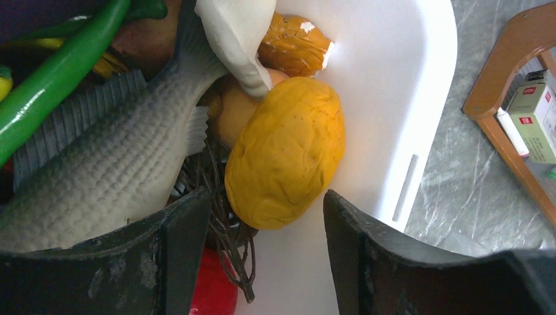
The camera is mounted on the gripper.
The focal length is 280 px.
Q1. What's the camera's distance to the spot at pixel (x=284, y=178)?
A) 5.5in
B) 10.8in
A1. A

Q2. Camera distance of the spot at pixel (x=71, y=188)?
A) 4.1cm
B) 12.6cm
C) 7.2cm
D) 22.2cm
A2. B

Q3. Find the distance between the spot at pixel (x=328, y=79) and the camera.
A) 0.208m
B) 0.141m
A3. A

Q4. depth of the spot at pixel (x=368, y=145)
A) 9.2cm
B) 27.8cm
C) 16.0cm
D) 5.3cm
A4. C

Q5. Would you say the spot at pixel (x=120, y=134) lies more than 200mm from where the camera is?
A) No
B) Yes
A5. A

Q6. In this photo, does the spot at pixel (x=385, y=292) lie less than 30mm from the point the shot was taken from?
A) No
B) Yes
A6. A

